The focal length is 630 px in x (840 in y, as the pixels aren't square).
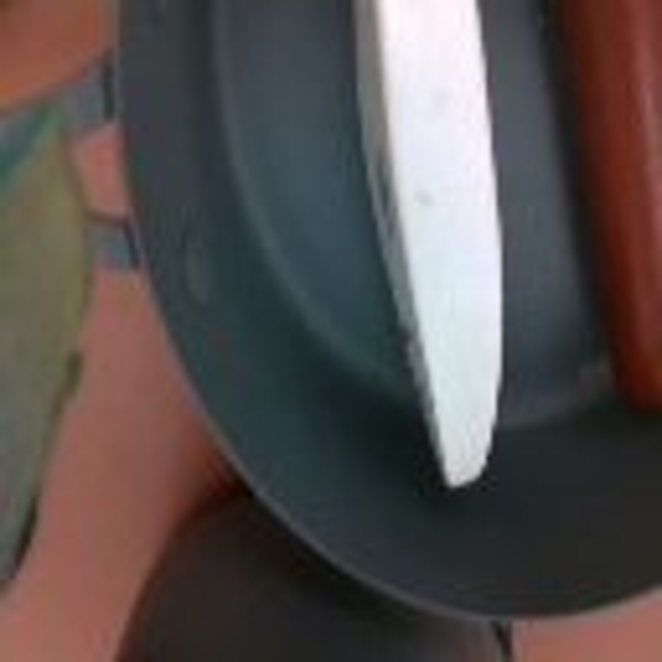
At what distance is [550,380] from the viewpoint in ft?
0.49

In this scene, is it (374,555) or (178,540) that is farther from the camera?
(178,540)

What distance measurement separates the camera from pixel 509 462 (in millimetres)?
141

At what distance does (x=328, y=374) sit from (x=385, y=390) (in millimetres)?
15

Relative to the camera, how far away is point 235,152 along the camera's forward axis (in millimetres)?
135

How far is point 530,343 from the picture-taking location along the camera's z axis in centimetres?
14.8

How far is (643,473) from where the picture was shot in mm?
129

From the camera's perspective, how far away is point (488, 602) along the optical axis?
11.9cm

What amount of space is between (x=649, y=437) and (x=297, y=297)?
79 mm

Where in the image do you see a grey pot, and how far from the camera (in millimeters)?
(287, 235), 142 millimeters

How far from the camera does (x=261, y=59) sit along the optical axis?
13.1 centimetres

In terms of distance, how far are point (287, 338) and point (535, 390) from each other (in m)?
0.06

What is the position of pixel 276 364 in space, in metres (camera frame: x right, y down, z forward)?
(-0.011, 0.004, 0.134)

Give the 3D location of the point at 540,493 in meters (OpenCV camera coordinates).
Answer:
(0.045, 0.025, 0.136)

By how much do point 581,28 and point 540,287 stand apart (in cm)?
4.3

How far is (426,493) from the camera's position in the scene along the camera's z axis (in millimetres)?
134
